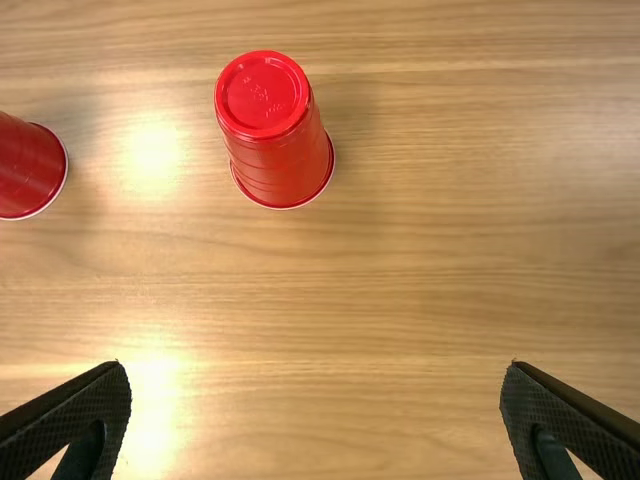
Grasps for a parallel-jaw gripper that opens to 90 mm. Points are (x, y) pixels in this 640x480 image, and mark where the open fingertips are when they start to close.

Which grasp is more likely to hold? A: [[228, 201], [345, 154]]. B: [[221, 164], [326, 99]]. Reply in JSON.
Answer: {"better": "B", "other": "misses"}

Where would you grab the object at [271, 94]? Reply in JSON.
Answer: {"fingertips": [[212, 149], [329, 111]]}

